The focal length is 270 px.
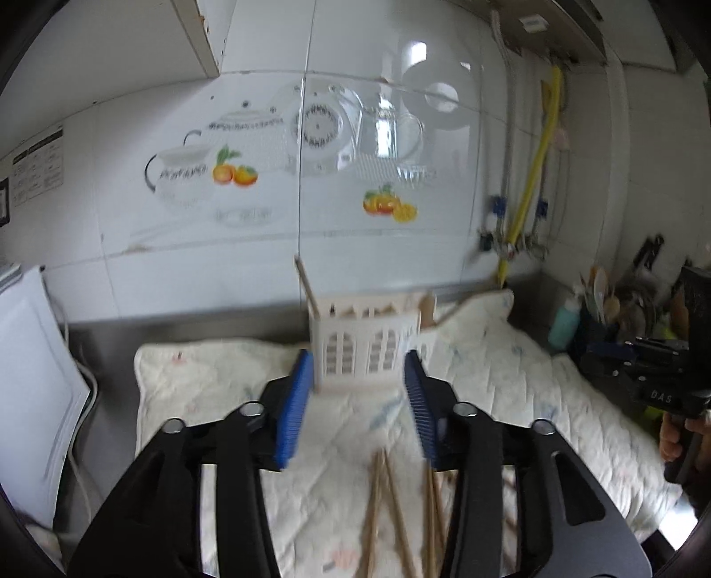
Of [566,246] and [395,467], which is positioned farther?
[566,246]

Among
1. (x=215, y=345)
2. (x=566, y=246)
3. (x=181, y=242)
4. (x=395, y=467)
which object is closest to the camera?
(x=395, y=467)

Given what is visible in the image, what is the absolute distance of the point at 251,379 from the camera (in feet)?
1.329

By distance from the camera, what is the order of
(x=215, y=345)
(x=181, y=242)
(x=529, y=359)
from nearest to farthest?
1. (x=181, y=242)
2. (x=215, y=345)
3. (x=529, y=359)

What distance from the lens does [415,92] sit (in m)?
0.361

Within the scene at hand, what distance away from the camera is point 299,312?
1.423 ft

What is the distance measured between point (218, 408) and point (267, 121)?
419 mm

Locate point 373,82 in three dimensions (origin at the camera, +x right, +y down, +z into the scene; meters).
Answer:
(0.024, -0.316, 0.335)

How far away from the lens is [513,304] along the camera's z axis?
2.034 feet

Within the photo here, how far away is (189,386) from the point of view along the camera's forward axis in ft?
1.191

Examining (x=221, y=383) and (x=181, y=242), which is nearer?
(x=181, y=242)

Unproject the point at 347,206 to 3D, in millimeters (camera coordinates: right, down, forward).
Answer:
(-16, -124, 409)

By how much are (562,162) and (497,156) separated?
0.280 meters

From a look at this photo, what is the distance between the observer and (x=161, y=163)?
27.9 cm

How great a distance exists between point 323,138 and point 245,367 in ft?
1.220

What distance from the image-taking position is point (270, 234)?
1.263 ft

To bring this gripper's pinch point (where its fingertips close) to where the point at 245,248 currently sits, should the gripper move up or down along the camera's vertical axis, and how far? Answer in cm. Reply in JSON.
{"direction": "up", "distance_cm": 9.3}

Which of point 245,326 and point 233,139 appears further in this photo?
point 245,326

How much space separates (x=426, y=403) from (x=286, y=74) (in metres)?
0.416

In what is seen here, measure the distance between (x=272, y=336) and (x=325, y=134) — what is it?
1.054ft

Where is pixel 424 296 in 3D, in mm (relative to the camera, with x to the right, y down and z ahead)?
(106, 15, 432)

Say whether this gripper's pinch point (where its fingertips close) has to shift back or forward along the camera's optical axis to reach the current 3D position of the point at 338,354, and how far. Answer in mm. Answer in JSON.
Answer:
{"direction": "forward", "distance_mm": 238}

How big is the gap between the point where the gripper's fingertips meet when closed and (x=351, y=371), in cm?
26.9

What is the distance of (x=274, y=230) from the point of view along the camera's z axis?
1.260 feet

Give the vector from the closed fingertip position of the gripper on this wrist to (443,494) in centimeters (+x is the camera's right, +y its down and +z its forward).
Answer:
(10.1, 21.0, 11.5)

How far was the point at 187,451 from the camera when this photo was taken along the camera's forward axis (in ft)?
0.166

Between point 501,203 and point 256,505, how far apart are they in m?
0.567
